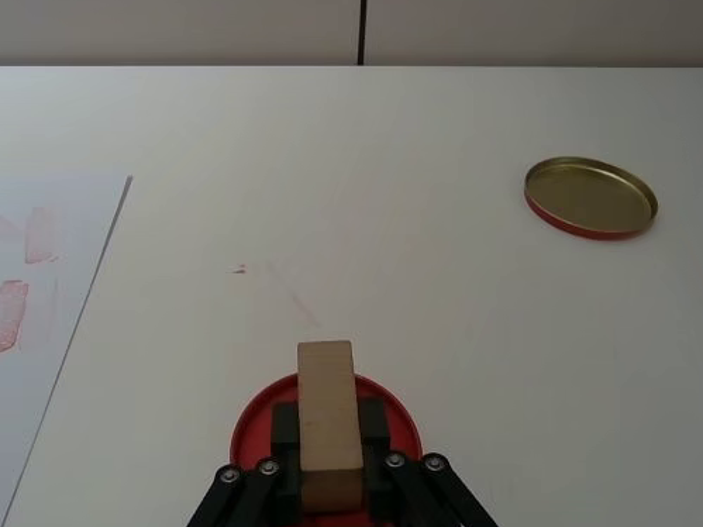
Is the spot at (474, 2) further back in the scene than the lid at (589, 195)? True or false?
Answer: true
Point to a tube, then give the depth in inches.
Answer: No tube in view, so I can't say.
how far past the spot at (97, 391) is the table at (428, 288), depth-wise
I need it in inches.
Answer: By about 1.8 inches.
